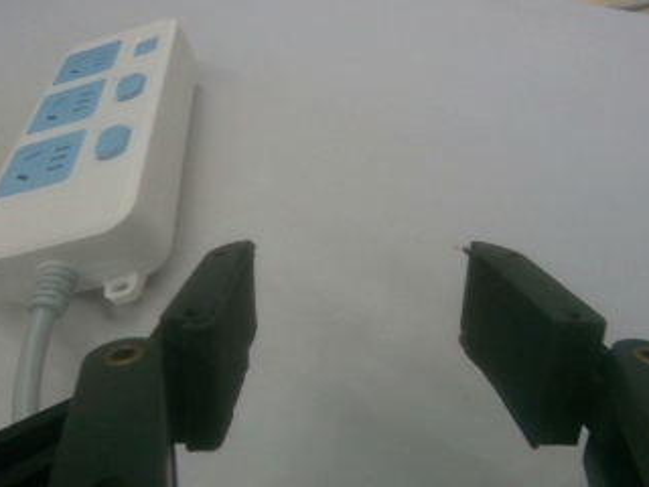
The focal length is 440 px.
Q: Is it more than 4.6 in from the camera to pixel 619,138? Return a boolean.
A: true
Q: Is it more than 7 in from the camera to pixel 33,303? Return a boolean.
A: false
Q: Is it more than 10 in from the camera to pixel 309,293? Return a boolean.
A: false
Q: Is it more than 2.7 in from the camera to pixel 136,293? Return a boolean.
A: true
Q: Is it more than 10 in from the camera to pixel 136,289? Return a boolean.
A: false
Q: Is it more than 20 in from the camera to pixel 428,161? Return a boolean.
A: false
